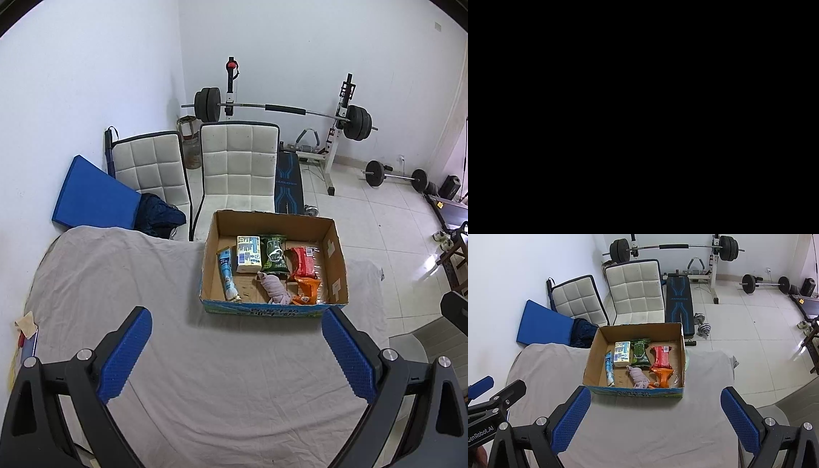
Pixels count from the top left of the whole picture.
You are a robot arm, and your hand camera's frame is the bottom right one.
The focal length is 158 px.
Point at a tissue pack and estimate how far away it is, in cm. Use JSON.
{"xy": [622, 357], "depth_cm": 55.0}
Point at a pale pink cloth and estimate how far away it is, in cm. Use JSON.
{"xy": [639, 376], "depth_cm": 51.1}
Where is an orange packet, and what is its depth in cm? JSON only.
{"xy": [662, 376], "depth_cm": 48.7}
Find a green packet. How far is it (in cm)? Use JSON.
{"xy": [640, 355], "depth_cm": 55.4}
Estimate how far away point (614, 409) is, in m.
0.492
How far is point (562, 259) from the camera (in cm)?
100.9
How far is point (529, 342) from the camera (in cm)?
71.7
